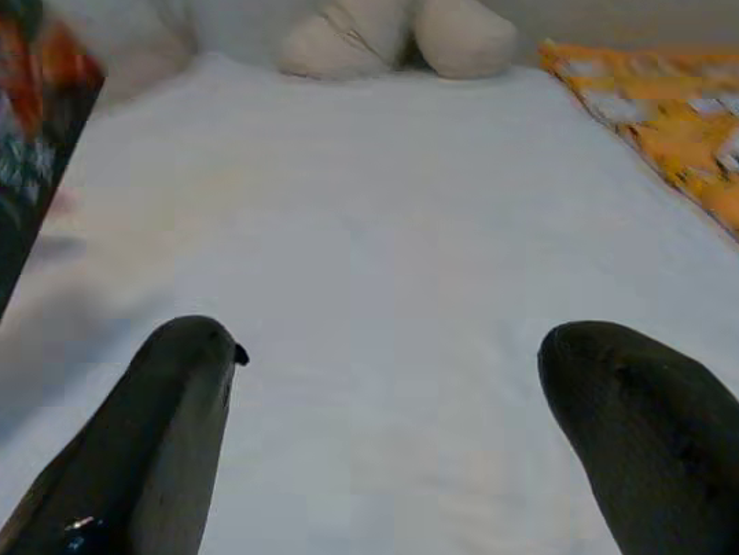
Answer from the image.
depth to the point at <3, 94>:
10.5 inches
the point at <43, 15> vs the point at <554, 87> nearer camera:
The point at <43, 15>
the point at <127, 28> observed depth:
39.0 inches
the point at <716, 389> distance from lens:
2.9 inches
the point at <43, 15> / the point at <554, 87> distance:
35.6 inches
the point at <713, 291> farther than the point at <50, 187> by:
5.8 inches
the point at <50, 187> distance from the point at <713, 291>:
18.7 inches
